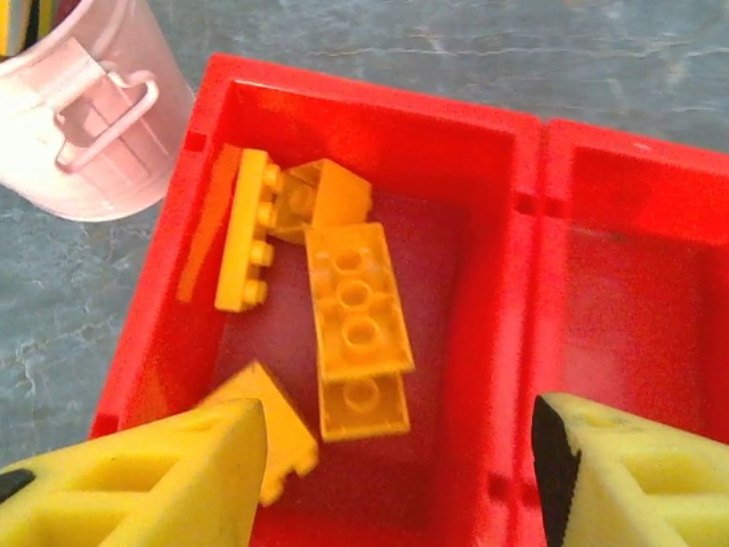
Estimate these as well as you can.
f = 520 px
The forward offset of the hollow yellow plastic brick at (x=323, y=194) from the gripper's fingertips along the tool axis is 13.2 centimetres.
The distance between the lens and the yellow lego at (x=248, y=253) is 20.3 centimetres.
Compared with the jaws, the yellow lego at (x=248, y=253) is off to the left.
Centering the tool tip on the hollow yellow plastic brick at (x=323, y=194) calls for a sideways translation of 2.9 centimetres left.
